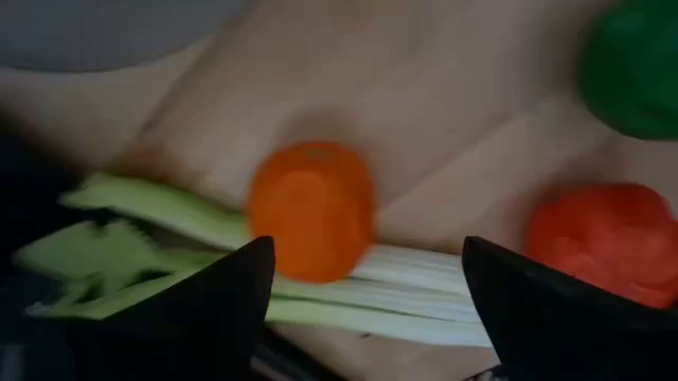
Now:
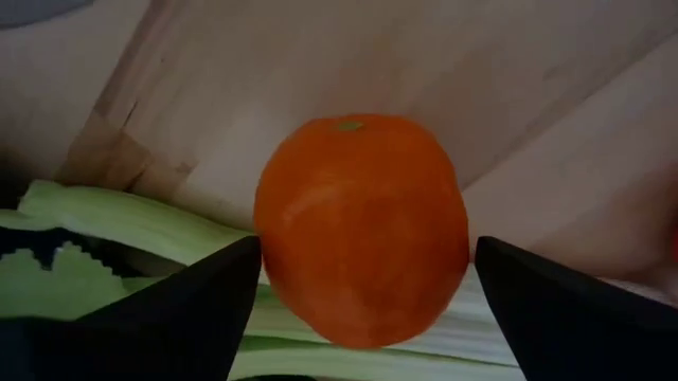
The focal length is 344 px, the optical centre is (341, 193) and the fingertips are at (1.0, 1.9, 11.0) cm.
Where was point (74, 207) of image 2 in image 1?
[123, 193]
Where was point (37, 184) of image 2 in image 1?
[98, 175]
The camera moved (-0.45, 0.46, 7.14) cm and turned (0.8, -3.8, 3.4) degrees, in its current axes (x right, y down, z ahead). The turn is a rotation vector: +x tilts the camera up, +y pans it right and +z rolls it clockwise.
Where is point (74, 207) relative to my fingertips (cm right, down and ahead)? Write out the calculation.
Match in image 1: (123, 193)
Lens distortion: small
Without the rotation = (123, 193) rotated by (-0.8, 3.8, -3.4) degrees = (154, 209)
Parallax in x = 154 − 74 = 80 px
Pixels from centre = 154 − 341 = -187 px
Depth = (focal length × move right − pixels from centre × move ahead) ÷ parallax = (344 × (-0.45) − (-187) × 7.14) ÷ 80 = (-154.8 − (-1335.18)) ÷ 80 = 1180.38 ÷ 80 = 14.8 cm
Right of the camera = (x − centre x) × depth ÷ focal length = (74 − 341) × 14.8 ÷ 344 = -11.5 cm
Down from the camera = (y − centre y) × depth ÷ focal length = (207 − 193) × 14.8 ÷ 344 = 0.6 cm
From the fingertips = (right, down, depth) − fingertips = (-11.5, 0.6, 14.8) − (1.0, 1.9, 11.0) = (-12.5, -1.3, 3.8) cm
Between the fingers? no
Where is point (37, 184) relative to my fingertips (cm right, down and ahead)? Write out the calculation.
Match in image 1: (98, 175)
Lens distortion: small
Without the rotation = (98, 175) rotated by (-0.8, 3.8, -3.4) degrees = (130, 194)
Parallax in x = 130 − 37 = 93 px
Pixels from centre = 130 − 341 = -211 px
Depth = (focal length × move right − pixels from centre × move ahead) ÷ parallax = (344 × (-0.45) − (-211) × 7.14) ÷ 93 = (-154.8 − (-1506.54)) ÷ 93 = 1351.74 ÷ 93 = 14.5 cm
Right of the camera ≈ -13.0 cm
Down from the camera ≈ -0.4 cm
From the fingertips = (right, down, depth) − fingertips = (-13.0, -0.4, 14.5) − (1.0, 1.9, 11.0) = (-14.0, -2.3, 3.5) cm
Between the fingers? no
